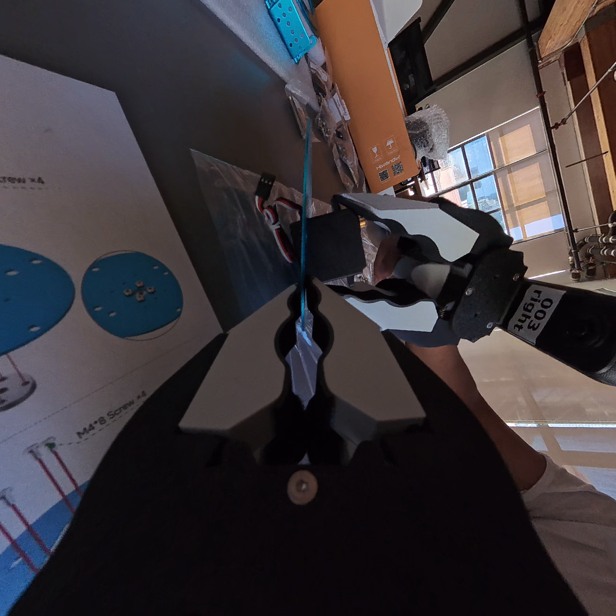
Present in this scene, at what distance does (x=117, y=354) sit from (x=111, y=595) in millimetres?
72

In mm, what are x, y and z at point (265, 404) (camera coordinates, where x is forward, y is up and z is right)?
(69, -26, -11)

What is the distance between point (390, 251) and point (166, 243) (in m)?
0.18

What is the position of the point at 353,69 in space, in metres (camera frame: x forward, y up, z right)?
(0.409, 0.377, 0.072)

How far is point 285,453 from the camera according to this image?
14.7 centimetres

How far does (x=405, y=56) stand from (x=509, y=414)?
310.0cm

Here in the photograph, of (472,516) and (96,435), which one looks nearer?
(472,516)

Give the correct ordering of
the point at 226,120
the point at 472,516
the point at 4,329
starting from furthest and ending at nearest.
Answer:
the point at 226,120, the point at 4,329, the point at 472,516

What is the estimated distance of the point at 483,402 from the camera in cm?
39.2

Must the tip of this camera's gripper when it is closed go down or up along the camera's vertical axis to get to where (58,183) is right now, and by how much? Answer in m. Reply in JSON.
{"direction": "up", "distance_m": 0.029}

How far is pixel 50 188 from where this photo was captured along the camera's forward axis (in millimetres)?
86

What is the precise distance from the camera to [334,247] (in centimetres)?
15.7

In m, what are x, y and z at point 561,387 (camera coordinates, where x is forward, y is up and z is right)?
(2.453, -0.751, 2.407)

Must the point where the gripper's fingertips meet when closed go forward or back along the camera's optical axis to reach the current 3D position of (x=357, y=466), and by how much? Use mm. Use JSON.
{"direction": "back", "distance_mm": 99}

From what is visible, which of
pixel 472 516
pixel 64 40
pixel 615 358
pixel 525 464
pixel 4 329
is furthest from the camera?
pixel 525 464

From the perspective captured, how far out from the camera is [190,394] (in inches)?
2.85

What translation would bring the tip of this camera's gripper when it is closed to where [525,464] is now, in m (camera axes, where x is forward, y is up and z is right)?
(0.199, -0.227, 0.295)

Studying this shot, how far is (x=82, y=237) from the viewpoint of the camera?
91mm

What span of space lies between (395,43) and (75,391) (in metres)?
2.65

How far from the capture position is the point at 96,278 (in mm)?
92

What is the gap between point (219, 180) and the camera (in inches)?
6.13

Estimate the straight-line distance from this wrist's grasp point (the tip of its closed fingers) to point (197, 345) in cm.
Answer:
6.8

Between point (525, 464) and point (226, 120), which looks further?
point (525, 464)

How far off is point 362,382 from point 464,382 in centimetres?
37.0

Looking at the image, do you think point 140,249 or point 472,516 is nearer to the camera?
point 472,516

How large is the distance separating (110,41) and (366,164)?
1.390 feet

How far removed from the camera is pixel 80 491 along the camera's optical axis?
77mm
